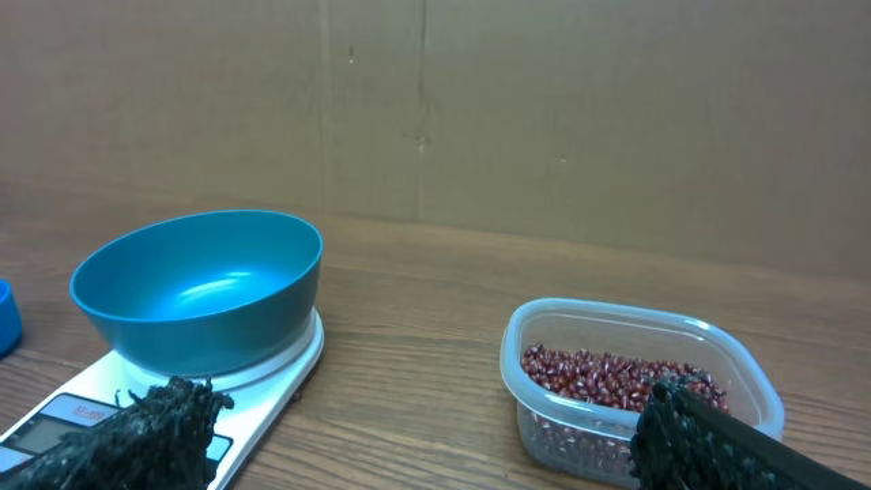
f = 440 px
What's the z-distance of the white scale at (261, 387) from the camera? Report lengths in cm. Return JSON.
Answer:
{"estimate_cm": 31.5}
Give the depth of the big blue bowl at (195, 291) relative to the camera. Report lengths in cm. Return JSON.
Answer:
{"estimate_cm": 38.6}
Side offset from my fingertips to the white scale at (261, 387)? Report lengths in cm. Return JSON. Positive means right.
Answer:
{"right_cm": -12.3}
